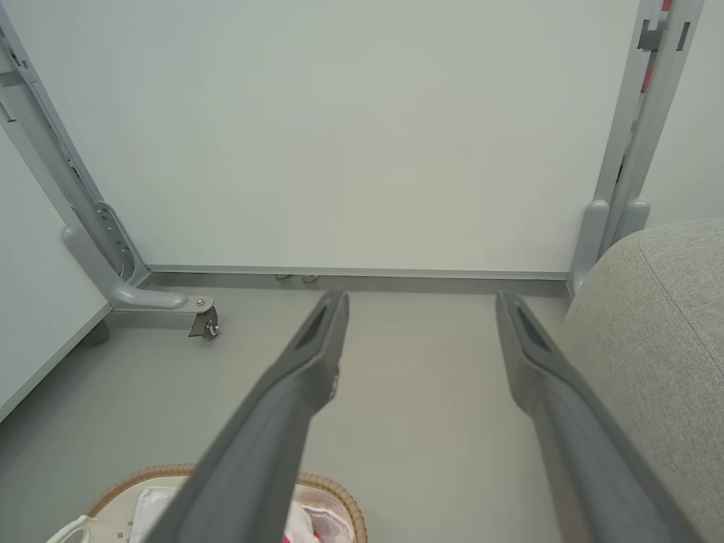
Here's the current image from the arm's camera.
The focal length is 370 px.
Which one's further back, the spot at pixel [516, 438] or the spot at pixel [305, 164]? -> The spot at pixel [305, 164].
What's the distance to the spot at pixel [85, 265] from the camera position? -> Approx. 73.6cm.
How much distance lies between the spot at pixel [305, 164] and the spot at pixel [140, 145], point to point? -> Approx. 30.9cm.
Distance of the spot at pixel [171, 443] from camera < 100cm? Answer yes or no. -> Yes.
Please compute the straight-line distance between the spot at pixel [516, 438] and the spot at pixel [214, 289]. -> Approx. 73.8cm.
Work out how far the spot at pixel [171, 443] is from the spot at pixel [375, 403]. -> Approx. 32.9cm.
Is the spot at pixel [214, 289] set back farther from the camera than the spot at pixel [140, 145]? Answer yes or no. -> Yes.
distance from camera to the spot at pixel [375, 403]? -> Approx. 61.6cm.
